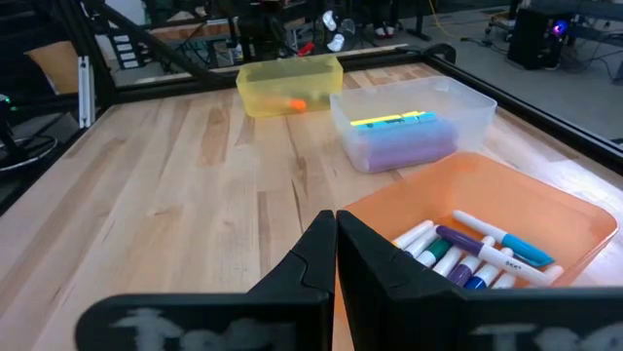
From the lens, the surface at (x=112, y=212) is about 380 mm away.
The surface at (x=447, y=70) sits 670 mm from the camera.
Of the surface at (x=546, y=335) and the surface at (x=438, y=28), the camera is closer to the surface at (x=546, y=335).
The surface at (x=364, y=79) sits 685 mm from the camera.
